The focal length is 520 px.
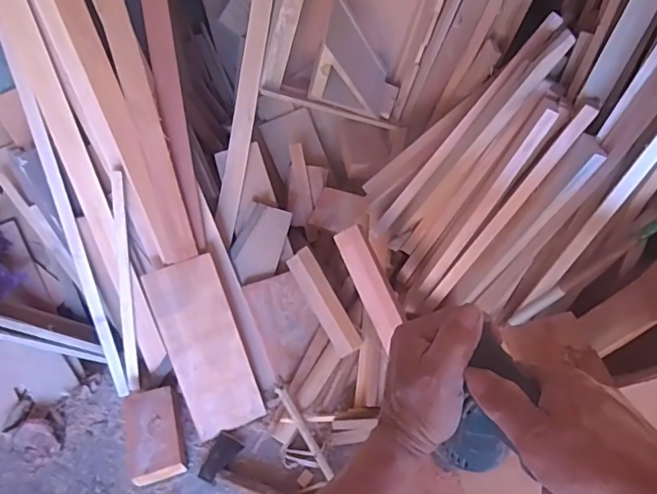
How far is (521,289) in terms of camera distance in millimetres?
1193

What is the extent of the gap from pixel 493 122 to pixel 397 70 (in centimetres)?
55.2

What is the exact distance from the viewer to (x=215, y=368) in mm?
1396

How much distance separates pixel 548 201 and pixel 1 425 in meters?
1.522

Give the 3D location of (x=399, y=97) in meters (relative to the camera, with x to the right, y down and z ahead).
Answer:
(0.217, -0.453, 1.578)

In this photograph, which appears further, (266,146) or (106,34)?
(266,146)

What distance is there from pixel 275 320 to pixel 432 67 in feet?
2.772

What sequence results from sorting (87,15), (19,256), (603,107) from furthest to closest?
(19,256), (87,15), (603,107)

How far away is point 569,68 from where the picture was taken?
116.3 cm

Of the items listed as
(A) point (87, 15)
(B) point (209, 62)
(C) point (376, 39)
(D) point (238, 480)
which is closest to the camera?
(A) point (87, 15)

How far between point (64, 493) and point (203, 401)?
1.326 ft

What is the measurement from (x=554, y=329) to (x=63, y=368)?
1.340m

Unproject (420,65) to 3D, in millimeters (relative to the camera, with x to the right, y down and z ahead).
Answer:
(269, -529, 1516)

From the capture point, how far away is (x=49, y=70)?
3.884 feet

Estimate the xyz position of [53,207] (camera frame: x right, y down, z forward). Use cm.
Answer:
(-68.9, -9.8, 130.3)

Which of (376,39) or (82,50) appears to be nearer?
(82,50)

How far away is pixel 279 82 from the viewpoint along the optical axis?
4.828 ft

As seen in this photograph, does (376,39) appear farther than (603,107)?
Yes

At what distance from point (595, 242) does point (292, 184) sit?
88.0cm

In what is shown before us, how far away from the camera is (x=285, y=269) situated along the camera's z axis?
4.801 feet

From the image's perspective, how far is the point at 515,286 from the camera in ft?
3.946

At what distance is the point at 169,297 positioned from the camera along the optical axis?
1.361 metres

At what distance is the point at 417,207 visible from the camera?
134.5 cm
